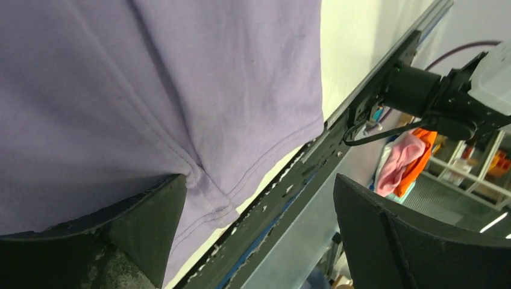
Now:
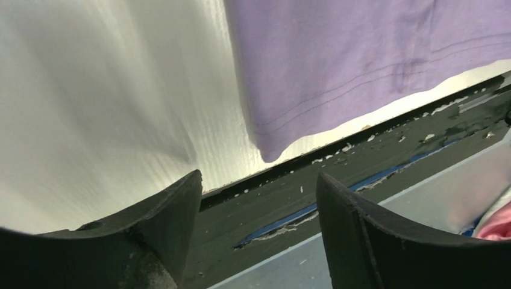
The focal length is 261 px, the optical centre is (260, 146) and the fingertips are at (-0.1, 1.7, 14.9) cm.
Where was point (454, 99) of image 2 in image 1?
[294, 160]
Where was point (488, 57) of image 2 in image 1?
[290, 148]
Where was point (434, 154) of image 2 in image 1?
[301, 193]
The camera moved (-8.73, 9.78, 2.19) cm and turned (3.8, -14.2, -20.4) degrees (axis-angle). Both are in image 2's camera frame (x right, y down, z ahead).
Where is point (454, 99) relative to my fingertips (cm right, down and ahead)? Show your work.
In image 1: (294, 160)
Lens distortion: small
Corrected for the turn = (294, 160) rotated by (-3.8, 14.2, 20.4) degrees = (352, 202)
Parallax in y = 202 - 99 = 103 px
Pixels from centre = 202 - 146 = 56 px
Depth = (focal length × move down - pixels from centre × move ahead) / parallax = (261 × 9.78 - 56 × 2.19) / 103 = (2552.58 - 122.64) / 103 = 2429.94 / 103 = 23.6 cm
Right of the camera ≈ 17.8 cm
Down from the camera ≈ -4.3 cm
From the fingertips = (right, down, depth) - fingertips = (17.8, -4.3, 23.6) - (-0.1, 1.7, 14.9) = (17.9, -6.0, 8.7) cm
Would the fingertips close on that exact spot? no
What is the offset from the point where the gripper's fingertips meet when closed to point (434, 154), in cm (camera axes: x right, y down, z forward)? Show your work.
In image 1: (301, 193)
Lens distortion: small
Corrected for the turn = (301, 193) rotated by (-3.8, 14.2, 20.4) degrees = (347, 239)
Parallax in x = 347 - 434 = -87 px
Pixels from centre = 347 - 260 = 87 px
Depth = (focal length × move right - pixels from centre × move ahead) / parallax = (261 × (-8.73) - 87 × 2.19) / (-87) = (-2278.53 - 190.53) / (-87) = -2469.06 / (-87) = 28.4 cm
Right of the camera ≈ 19.2 cm
Down from the camera ≈ 0.8 cm
From the fingertips = (right, down, depth) - fingertips = (19.2, 0.8, 28.4) - (-0.1, 1.7, 14.9) = (19.3, -0.9, 13.5) cm
Would the fingertips close on that exact spot? no
